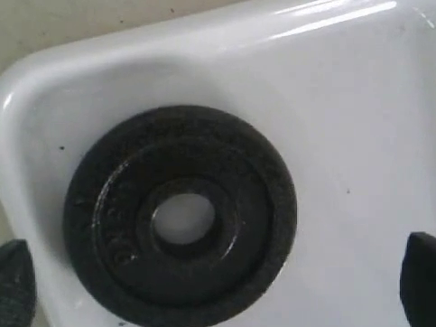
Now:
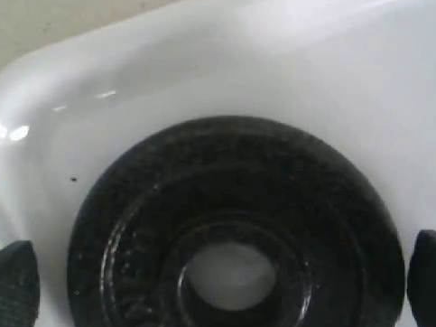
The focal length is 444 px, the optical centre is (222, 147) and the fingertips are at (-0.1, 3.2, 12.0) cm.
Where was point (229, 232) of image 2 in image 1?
[188, 185]
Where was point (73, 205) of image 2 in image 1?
[62, 167]
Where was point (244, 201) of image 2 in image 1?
[197, 163]
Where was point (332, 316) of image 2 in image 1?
[253, 242]
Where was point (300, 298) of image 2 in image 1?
[233, 230]
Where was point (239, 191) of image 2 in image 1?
[194, 155]
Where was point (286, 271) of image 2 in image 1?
[225, 212]
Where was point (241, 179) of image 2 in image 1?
[195, 147]
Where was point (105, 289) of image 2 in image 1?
[95, 226]
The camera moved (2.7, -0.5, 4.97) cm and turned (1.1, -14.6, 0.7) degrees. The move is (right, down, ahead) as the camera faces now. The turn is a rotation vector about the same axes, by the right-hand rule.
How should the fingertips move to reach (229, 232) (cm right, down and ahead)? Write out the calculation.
Match in image 1: (188, 185)
Lens distortion: small
Corrected for the turn = (188, 185) rotated by (-1.1, 14.6, -0.7) degrees = (303, 194)
Shift in x = 303 - 229 = 74 px
Pixels from centre = 303 - 222 = 81 px
Depth = (focal length · move right - pixels from centre · move ahead) / shift = (444 · 2.7 - 81 · 4.97) / 74 = (1198.8 - 402.57) / 74 = 796.23 / 74 = 10.8 cm
Right of the camera = (x - centre x) · depth / focal length = (229 - 222) · 10.8 / 444 = 0.2 cm
Down from the camera = (y - centre y) · depth / focal length = (232 - 147) · 10.8 / 444 = 2.1 cm
From the fingertips = (right, down, depth) - fingertips = (0.2, 2.1, 10.8) - (-0.1, 3.2, 12.0) = (0.3, -1.1, -1.2) cm
Between the fingers? maybe
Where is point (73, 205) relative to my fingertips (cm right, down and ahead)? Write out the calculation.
Match in image 1: (62, 167)
Lens distortion: small
Corrected for the turn = (62, 167) rotated by (-1.1, 14.6, -0.7) degrees = (182, 175)
Shift in x = 182 - 73 = 109 px
Pixels from centre = 182 - 222 = -40 px
Depth = (focal length · move right - pixels from centre · move ahead) / shift = (444 · 2.7 - (-40) · 4.97) / 109 = (1198.8 - (-198.8)) / 109 = 1397.6 / 109 = 12.8 cm
Right of the camera = (x - centre x) · depth / focal length = (73 - 222) · 12.8 / 444 = -4.3 cm
Down from the camera = (y - centre y) · depth / focal length = (205 - 147) · 12.8 / 444 = 1.7 cm
From the fingertips = (right, down, depth) - fingertips = (-4.3, 1.7, 12.8) - (-0.1, 3.2, 12.0) = (-4.2, -1.5, 0.8) cm
Between the fingers? maybe
